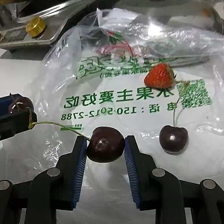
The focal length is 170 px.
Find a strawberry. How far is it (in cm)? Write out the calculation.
Position in the image: (159, 75)
Endpoints: (157, 89), (162, 62)
Span in the image = √((162 − 157)² + (89 − 62)²) = 27 px
Actual span ≈ 3.4 cm
Distance from the camera = focal length × actual span ÷ span in the image = 170 × 3.4 ÷ 27 = 21.4 cm
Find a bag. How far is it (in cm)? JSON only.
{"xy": [134, 94], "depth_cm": 22.3}
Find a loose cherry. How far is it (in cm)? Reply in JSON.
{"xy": [173, 139], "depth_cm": 14.3}
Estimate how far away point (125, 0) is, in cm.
32.7
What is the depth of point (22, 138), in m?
0.216
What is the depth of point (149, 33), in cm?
22.0
